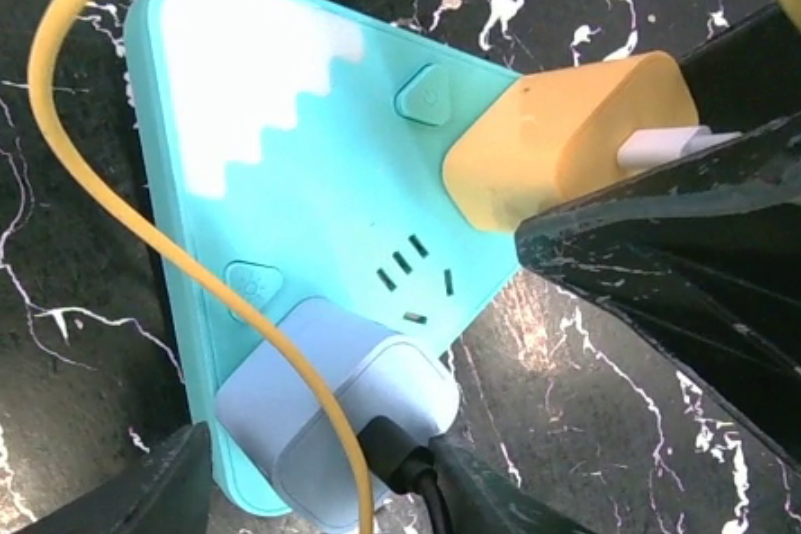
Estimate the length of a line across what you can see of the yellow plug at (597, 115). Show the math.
True size ≈ 5.8 cm
Edges: (447, 186), (680, 77)
Size in the image = √((680 − 447)² + (186 − 77)²) = 257 px
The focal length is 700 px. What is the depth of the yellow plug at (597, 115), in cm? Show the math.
Distance from the camera = focal length × true size / size in the image = 700 × 5.8 / 257 = 15.8 cm
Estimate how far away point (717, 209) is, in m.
0.10
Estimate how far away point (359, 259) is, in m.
0.18
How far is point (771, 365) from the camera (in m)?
0.12
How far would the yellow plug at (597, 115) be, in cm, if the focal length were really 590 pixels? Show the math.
Distance from the camera = focal length × true size / size in the image = 590 × 5.8 / 257 = 13.3 cm
